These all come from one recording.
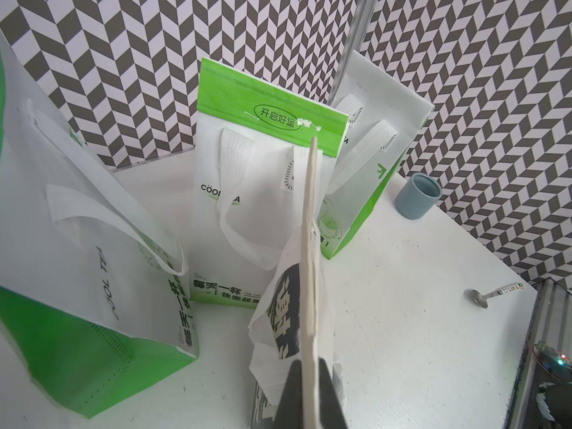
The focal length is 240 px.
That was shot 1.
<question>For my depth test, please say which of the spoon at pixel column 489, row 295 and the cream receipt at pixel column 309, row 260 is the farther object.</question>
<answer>the spoon</answer>
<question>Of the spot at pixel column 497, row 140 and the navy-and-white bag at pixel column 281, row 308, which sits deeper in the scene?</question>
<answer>the spot at pixel column 497, row 140</answer>
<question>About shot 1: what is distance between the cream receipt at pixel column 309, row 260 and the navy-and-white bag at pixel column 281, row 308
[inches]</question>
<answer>2.3 inches</answer>
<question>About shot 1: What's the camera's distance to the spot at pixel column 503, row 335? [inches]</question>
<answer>16.1 inches</answer>
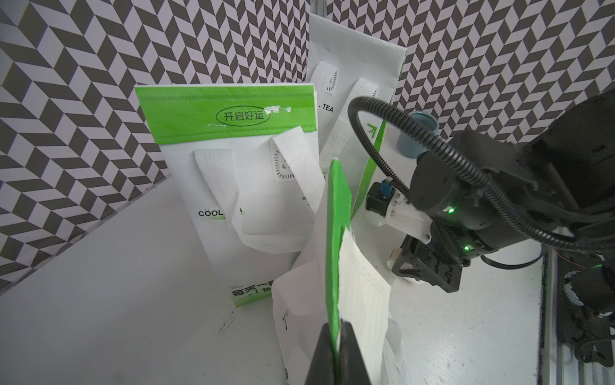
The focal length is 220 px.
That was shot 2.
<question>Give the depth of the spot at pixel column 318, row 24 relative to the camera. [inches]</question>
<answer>9.5 inches</answer>
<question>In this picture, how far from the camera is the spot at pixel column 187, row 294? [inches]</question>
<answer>12.8 inches</answer>
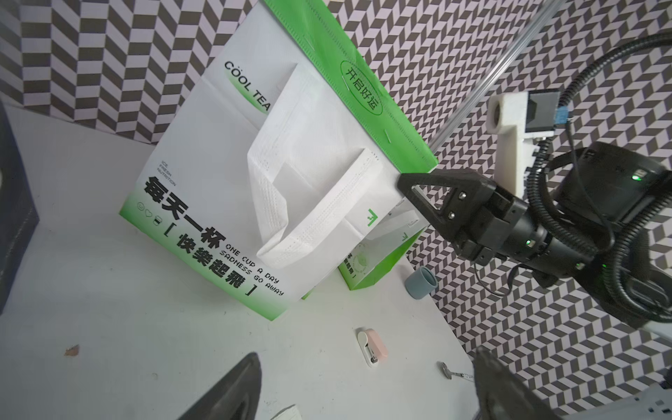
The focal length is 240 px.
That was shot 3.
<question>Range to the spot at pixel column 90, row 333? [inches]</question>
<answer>10.0 inches</answer>
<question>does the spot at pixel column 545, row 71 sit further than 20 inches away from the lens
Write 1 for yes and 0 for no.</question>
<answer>1</answer>
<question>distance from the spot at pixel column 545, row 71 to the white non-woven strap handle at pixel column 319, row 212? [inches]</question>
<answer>33.2 inches</answer>
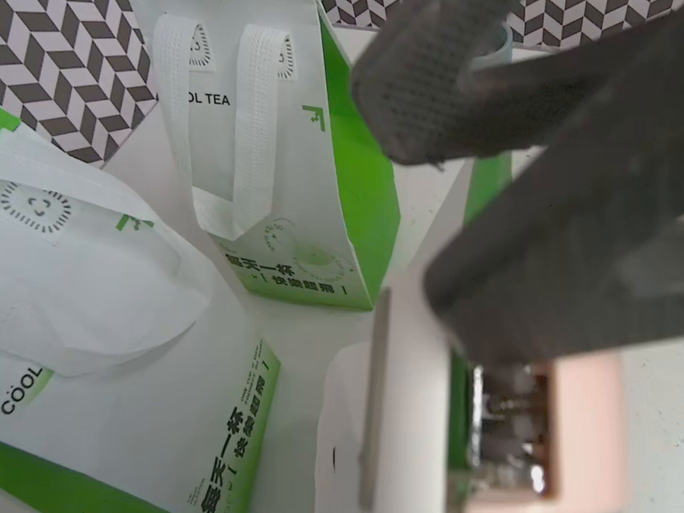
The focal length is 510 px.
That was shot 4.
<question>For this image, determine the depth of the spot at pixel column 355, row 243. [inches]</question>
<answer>14.9 inches</answer>
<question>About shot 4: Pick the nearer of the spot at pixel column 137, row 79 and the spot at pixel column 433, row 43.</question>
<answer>the spot at pixel column 433, row 43</answer>
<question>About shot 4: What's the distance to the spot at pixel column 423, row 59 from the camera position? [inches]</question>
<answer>2.9 inches</answer>
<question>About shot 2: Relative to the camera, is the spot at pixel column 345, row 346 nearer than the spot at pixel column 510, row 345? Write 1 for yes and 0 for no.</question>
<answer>1</answer>
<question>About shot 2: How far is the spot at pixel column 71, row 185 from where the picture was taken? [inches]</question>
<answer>13.1 inches</answer>
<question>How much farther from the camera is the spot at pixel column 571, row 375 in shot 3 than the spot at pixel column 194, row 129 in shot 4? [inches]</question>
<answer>10.3 inches</answer>
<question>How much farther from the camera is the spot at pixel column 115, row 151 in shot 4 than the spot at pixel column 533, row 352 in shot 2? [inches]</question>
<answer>12.2 inches</answer>
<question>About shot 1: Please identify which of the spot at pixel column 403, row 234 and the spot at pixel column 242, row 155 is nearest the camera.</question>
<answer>the spot at pixel column 242, row 155</answer>
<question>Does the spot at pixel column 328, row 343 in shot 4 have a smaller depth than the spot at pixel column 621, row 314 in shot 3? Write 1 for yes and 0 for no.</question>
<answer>0</answer>
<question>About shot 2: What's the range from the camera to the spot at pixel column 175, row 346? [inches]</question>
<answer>11.5 inches</answer>
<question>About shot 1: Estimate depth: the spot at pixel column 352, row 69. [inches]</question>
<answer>11.8 inches</answer>
